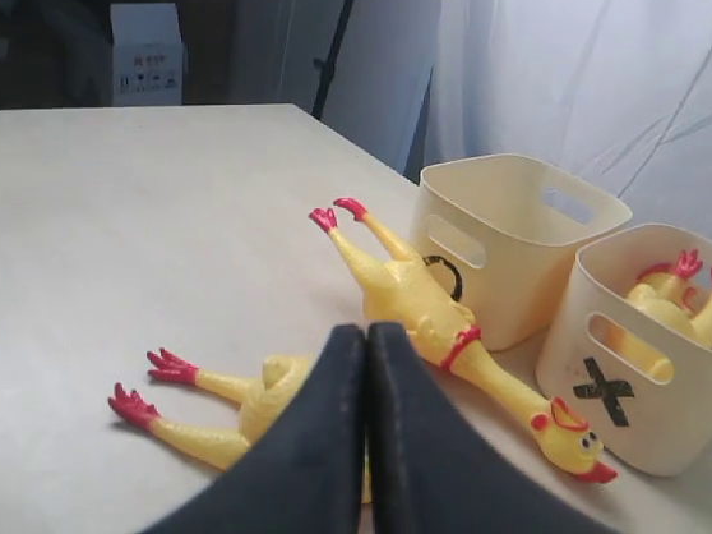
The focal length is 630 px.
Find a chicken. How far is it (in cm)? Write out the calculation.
Location: (401, 291)
Endpoints: (317, 208), (587, 480)
Span in pixels = √((587 − 317)² + (480 − 208)²) = 383 px
Actual span ≈ 35.6 cm
Distance from the camera = focal length × actual span / span in pixels = 630 × 35.6 / 383 = 58.6 cm
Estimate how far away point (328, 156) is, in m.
1.047
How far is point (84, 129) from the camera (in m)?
0.924
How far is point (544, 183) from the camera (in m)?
0.823
